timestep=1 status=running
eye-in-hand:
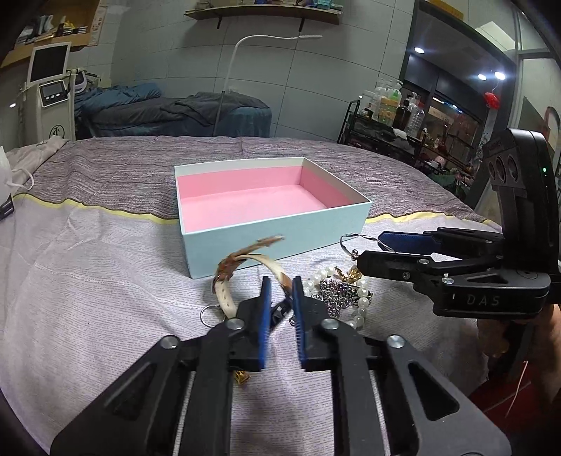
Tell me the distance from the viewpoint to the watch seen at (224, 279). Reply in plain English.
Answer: 0.148 m from the camera.
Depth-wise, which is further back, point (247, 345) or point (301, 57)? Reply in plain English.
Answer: Point (301, 57) is more distant.
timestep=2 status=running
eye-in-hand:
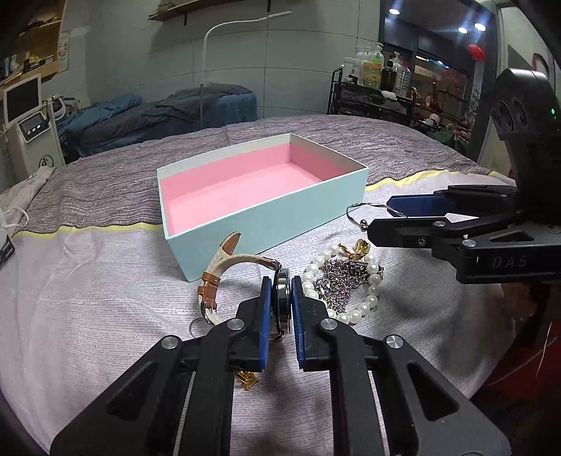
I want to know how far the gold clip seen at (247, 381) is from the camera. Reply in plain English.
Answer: I'd say 0.104 m.
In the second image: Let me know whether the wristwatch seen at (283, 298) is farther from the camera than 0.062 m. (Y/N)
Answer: Y
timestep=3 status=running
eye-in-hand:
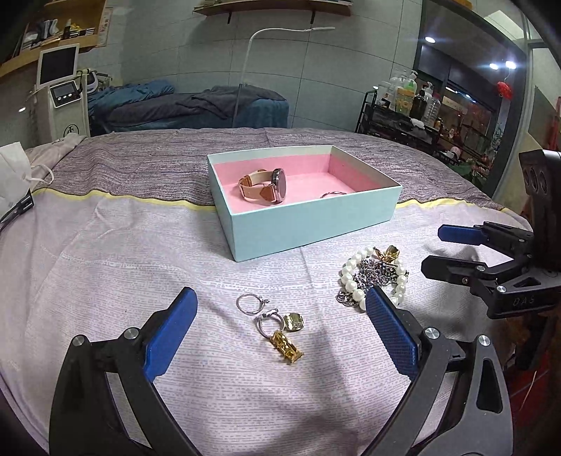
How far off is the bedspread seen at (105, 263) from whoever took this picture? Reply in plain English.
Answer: 0.140 m, roughly.
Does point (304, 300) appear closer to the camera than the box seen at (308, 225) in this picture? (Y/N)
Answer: Y
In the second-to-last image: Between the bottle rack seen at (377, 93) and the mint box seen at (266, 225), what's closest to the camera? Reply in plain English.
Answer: It looks like the mint box is nearer.
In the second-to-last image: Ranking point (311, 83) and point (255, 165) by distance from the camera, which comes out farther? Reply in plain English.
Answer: Point (311, 83) is deeper.
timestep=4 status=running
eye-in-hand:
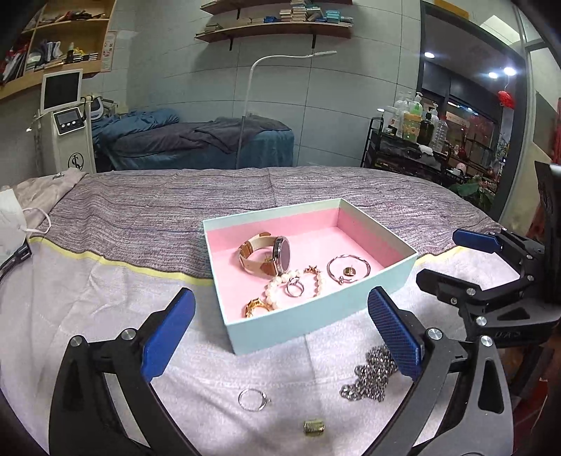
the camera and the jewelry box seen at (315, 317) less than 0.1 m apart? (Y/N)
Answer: N
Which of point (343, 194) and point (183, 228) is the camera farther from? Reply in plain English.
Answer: point (343, 194)
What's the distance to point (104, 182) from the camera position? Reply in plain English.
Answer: It's about 0.411 m away.
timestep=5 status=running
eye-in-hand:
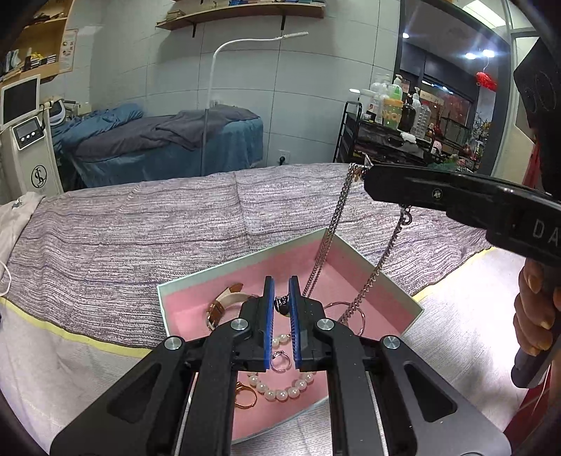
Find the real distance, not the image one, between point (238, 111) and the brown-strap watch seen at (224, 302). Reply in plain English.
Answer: About 1.086 m apart.
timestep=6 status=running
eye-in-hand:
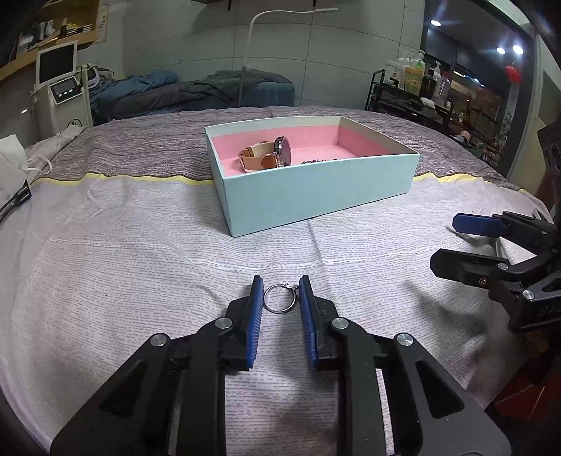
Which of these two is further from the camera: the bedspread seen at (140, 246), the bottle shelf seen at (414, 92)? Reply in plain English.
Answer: The bottle shelf is farther.
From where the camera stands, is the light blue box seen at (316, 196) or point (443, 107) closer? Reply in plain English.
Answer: The light blue box seen at (316, 196), by the look of it.
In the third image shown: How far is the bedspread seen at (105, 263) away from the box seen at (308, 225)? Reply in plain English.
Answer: Around 0.187 m, point to point.
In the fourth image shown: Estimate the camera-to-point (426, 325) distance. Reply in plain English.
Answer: The depth is 0.164 m.
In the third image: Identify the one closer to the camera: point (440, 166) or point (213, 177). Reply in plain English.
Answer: The closer one is point (213, 177).
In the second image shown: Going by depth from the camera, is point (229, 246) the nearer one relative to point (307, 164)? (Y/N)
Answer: Y
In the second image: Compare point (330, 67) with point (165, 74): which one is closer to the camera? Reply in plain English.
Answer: Point (330, 67) is in front.
